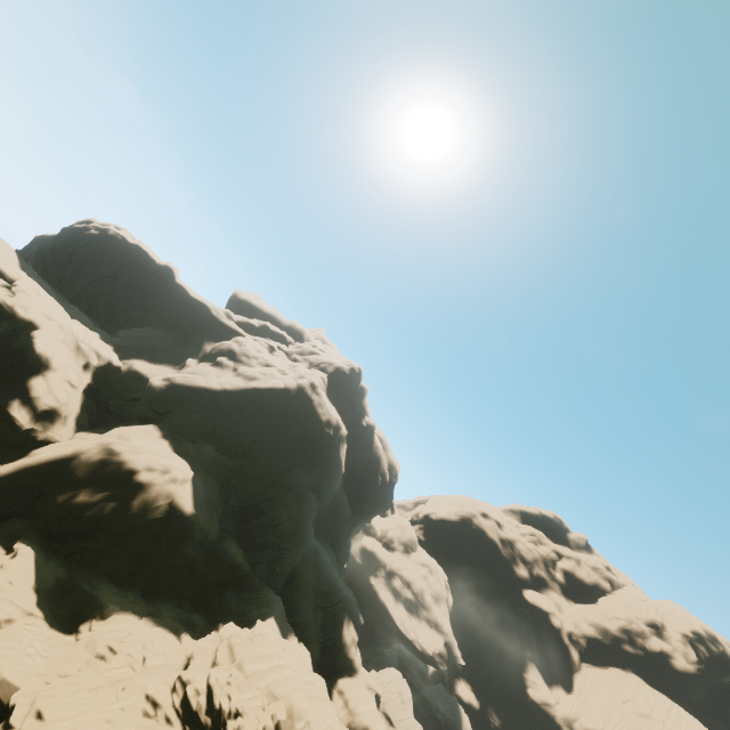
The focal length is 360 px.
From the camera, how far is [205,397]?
3759 centimetres

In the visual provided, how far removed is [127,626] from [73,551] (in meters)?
5.85

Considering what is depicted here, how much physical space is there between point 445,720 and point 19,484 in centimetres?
8285

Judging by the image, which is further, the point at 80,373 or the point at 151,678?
the point at 80,373

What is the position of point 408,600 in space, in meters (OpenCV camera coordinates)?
(9.29, 49.85, 77.25)

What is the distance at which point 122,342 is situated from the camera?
38.7 meters

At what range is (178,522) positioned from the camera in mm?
27031

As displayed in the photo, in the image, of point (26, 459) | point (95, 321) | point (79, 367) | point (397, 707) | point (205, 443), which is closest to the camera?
point (26, 459)

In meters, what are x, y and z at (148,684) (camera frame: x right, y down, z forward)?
(-10.78, 15.96, 18.20)

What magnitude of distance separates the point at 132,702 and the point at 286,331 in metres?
54.3

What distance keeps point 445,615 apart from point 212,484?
6741cm

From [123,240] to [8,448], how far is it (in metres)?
33.9

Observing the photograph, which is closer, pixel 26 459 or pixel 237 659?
pixel 237 659

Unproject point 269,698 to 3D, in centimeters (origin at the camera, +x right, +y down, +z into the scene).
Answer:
(-544, 1907, 2086)

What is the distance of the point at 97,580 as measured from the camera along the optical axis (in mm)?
22359

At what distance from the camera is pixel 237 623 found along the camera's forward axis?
27.1 m

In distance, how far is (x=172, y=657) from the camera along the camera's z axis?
20828mm

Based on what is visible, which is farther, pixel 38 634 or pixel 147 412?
pixel 147 412

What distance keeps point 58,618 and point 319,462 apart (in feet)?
85.9

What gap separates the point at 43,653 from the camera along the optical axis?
1731 cm

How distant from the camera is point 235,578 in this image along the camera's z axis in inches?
1262

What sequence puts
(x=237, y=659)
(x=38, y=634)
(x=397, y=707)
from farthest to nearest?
1. (x=397, y=707)
2. (x=237, y=659)
3. (x=38, y=634)

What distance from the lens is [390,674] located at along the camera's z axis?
194 ft
